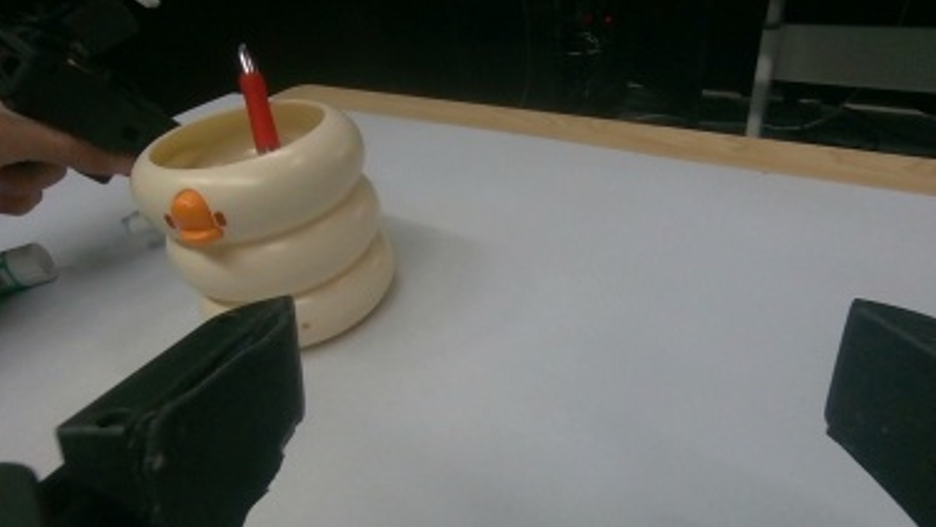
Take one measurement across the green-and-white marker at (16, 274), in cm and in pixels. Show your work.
Physical size ≈ 2.6 cm
Opposite edges: (9, 248), (21, 289)
Size in the image = √((21 - 9)² + (289 - 248)²) = 43 px
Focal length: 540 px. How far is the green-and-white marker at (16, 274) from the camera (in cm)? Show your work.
Distance from the camera = focal length · physical size / size in the image = 540 · 2.6 / 43 = 32.7 cm
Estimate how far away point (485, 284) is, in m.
0.298
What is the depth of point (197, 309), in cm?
30.8
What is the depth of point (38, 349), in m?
0.295
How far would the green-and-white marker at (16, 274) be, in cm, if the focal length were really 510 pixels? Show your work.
Distance from the camera = focal length · physical size / size in the image = 510 · 2.6 / 43 = 30.8 cm
